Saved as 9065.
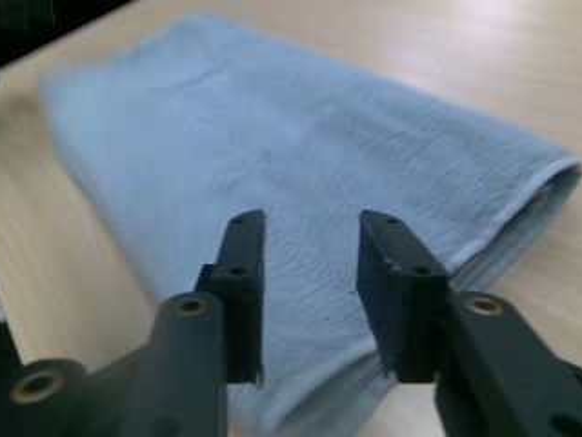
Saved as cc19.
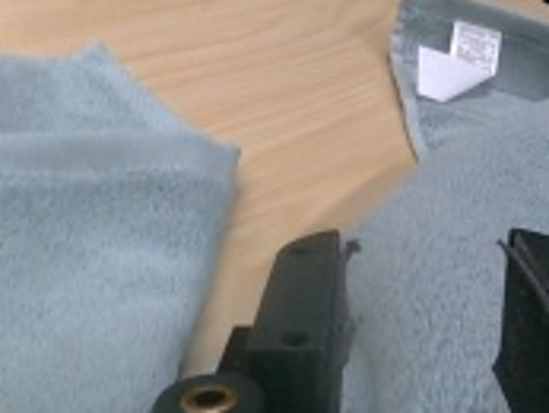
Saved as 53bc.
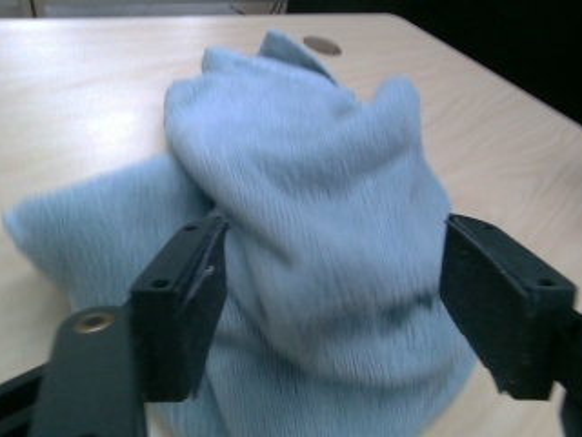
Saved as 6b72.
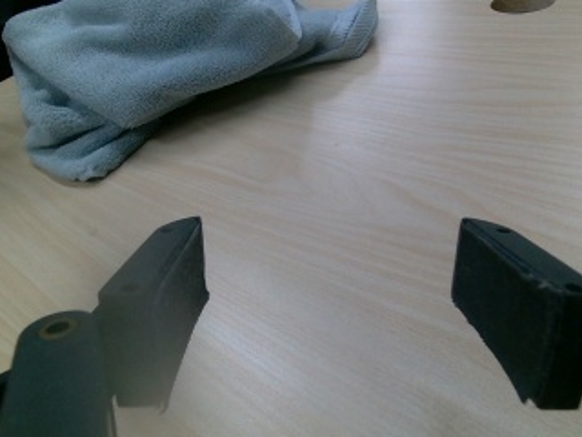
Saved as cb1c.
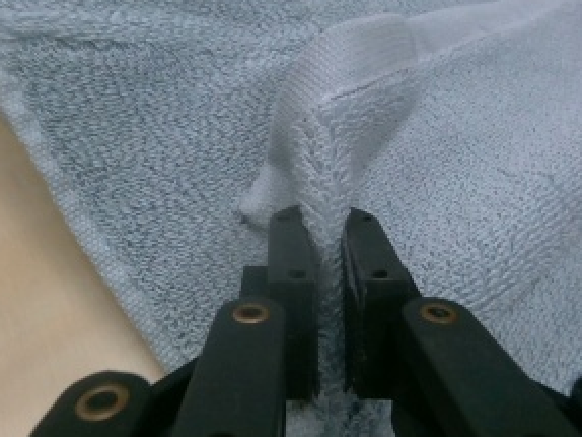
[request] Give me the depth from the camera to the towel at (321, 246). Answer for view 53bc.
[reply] 0.143 m.
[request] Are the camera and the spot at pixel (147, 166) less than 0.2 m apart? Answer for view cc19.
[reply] No.
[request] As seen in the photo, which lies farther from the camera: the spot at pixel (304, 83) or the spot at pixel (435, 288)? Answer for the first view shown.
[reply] The spot at pixel (304, 83).
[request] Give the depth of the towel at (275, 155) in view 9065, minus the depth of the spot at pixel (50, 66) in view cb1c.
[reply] 0.145 m.
